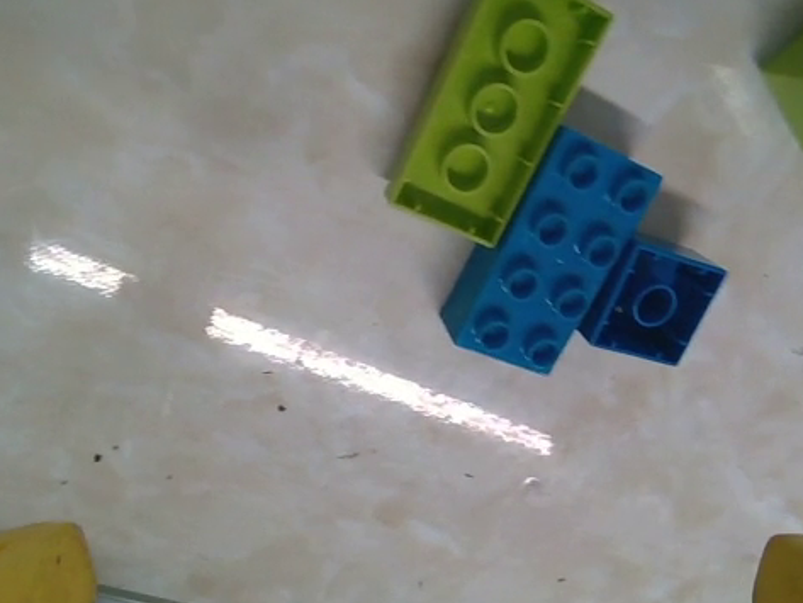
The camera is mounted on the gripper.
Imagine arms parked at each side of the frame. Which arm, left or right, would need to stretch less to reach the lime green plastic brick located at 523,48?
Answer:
right
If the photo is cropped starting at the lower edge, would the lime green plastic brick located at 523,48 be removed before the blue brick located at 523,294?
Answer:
no
